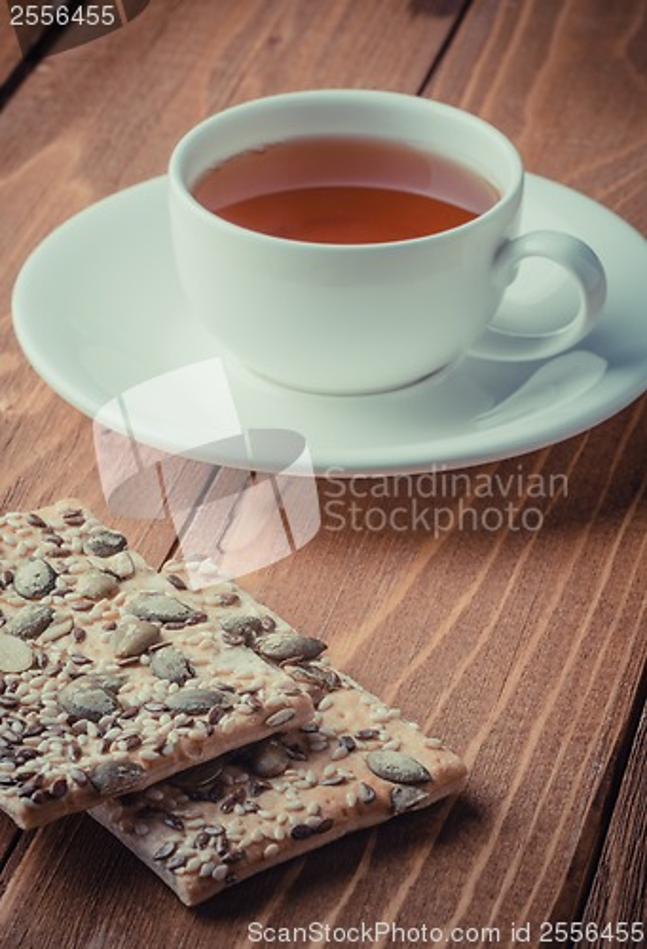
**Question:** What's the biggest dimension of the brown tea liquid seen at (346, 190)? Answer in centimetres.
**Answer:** 7.8cm.

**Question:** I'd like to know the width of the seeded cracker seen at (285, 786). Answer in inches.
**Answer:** 2.5in.

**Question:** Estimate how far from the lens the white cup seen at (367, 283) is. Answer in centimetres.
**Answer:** 55.4cm.

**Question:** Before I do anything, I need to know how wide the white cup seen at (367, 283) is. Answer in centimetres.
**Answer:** 7.2cm.

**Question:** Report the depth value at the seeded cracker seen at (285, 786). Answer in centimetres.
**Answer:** 47.7cm.

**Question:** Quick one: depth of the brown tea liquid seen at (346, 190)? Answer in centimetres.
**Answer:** 60.9cm.

